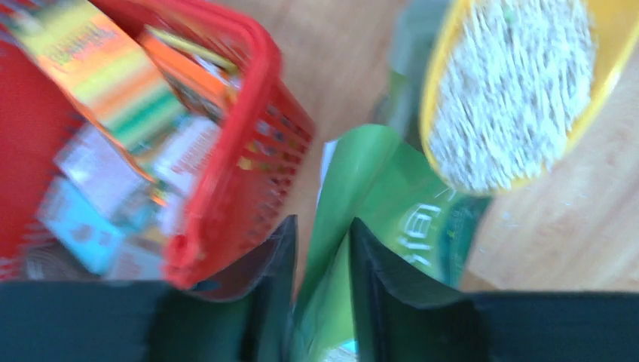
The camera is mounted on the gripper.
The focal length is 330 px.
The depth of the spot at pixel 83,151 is 38.5 centimetres.
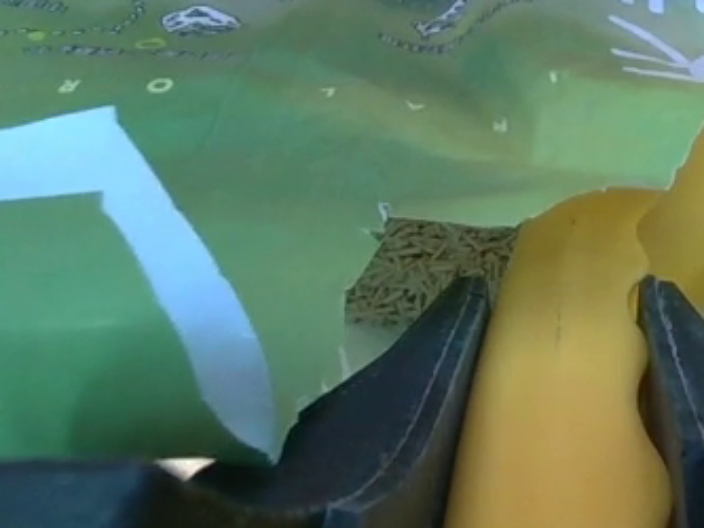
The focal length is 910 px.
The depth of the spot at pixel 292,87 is 13.8 centimetres.
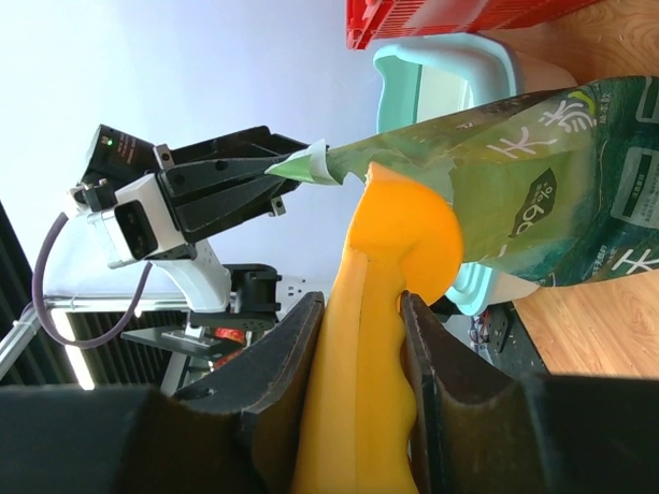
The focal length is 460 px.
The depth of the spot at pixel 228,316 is 69.1 centimetres.
